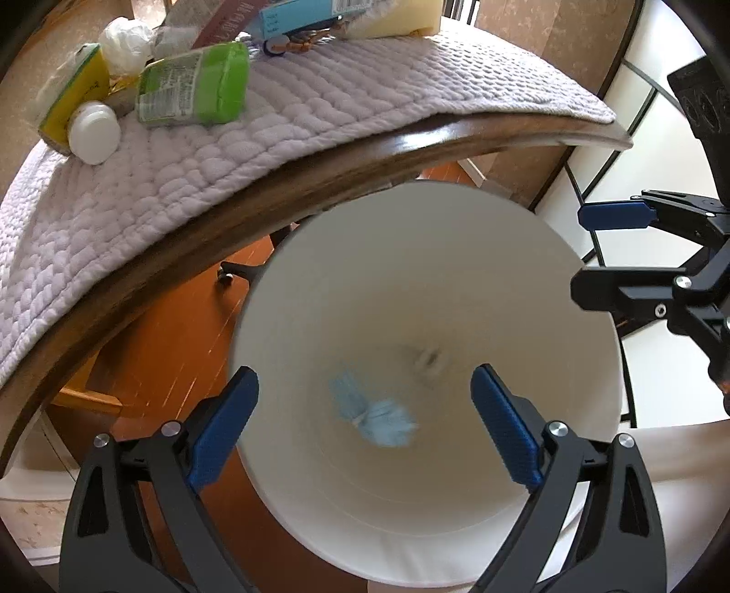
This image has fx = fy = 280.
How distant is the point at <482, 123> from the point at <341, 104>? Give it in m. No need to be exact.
0.06

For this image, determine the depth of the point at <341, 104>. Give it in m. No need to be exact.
0.09

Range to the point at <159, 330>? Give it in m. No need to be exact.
0.89

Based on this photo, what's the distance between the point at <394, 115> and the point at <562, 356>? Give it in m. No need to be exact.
0.21

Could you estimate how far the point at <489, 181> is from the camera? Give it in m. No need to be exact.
1.17

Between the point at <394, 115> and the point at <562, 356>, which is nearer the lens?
point at <394, 115>

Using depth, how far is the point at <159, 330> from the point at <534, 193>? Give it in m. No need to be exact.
1.75

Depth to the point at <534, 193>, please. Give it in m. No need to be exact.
1.08

